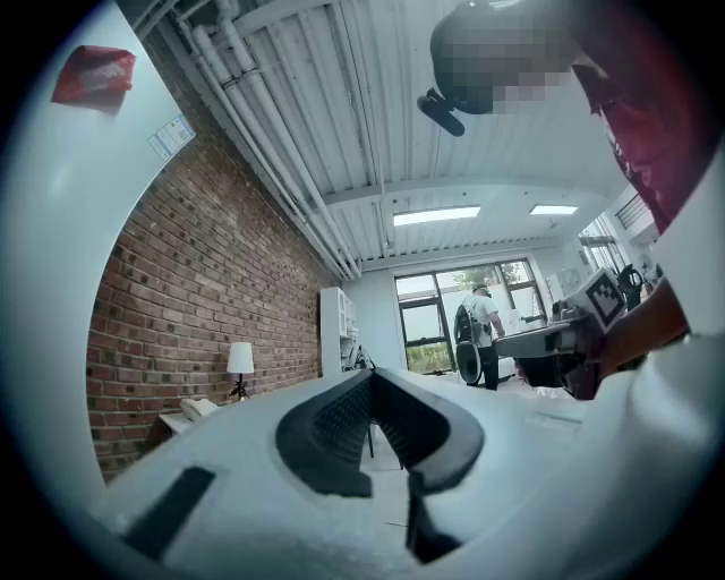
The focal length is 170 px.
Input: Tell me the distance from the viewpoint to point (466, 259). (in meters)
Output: 3.66
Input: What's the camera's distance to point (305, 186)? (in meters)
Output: 1.83
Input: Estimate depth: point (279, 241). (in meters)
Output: 1.63
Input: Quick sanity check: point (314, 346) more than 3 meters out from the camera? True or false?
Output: False.
